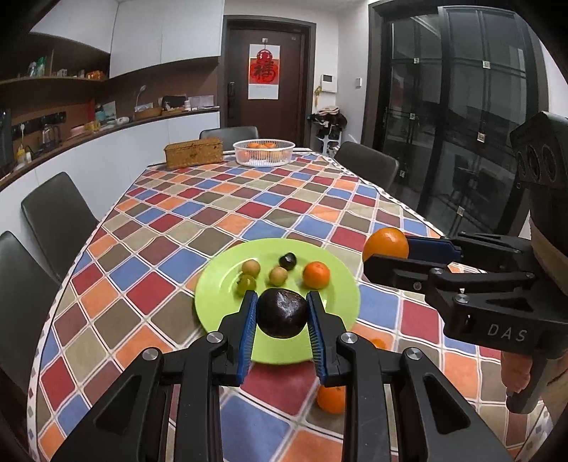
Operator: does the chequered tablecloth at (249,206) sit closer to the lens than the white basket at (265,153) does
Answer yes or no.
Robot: Yes
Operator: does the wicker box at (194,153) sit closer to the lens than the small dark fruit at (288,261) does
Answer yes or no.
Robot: No
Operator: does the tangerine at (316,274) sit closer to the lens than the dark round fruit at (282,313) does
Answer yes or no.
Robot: No
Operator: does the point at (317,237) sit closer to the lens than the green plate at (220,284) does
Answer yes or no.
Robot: No
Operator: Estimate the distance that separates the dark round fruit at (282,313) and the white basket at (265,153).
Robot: Approximately 797 millimeters
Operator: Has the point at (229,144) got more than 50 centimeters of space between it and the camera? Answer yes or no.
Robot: Yes
